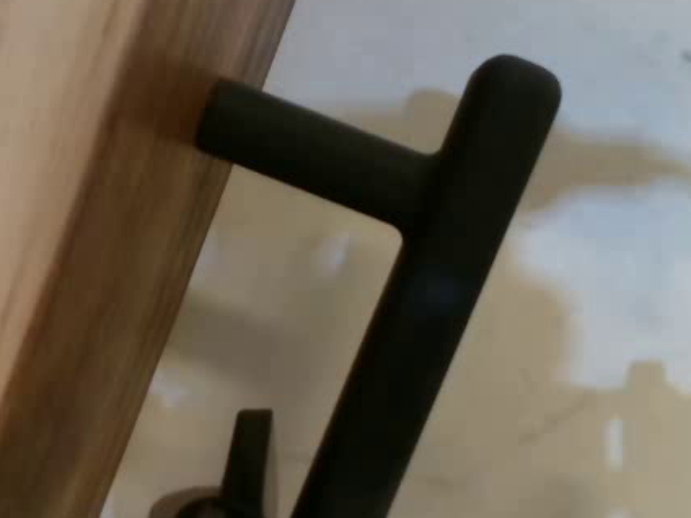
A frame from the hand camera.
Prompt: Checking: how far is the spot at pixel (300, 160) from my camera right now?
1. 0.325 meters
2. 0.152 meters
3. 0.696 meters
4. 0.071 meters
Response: 2

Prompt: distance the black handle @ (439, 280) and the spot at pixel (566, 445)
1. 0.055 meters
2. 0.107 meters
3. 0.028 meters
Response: 2

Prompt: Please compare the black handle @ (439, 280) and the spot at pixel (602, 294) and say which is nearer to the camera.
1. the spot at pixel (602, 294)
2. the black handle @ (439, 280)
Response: 2

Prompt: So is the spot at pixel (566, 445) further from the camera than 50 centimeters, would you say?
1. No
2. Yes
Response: 1

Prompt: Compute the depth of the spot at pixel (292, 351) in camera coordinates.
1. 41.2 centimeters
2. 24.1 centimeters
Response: 2

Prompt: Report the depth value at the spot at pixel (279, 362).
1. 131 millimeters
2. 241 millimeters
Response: 2

